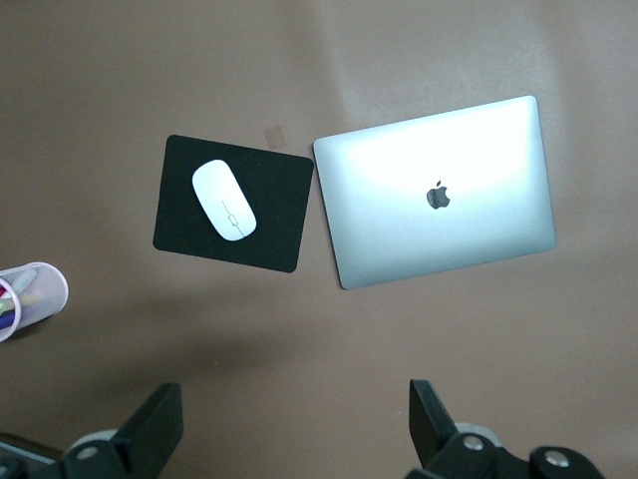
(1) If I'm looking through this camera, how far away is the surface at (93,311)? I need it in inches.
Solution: Close to 22 in.
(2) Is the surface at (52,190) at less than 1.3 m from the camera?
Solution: Yep.
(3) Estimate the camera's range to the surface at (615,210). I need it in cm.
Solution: The depth is 53 cm.
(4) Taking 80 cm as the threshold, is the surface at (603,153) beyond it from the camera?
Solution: Nope.
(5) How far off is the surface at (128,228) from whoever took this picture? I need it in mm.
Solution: Its depth is about 546 mm.
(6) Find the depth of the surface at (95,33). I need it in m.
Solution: Looks like 0.52 m.
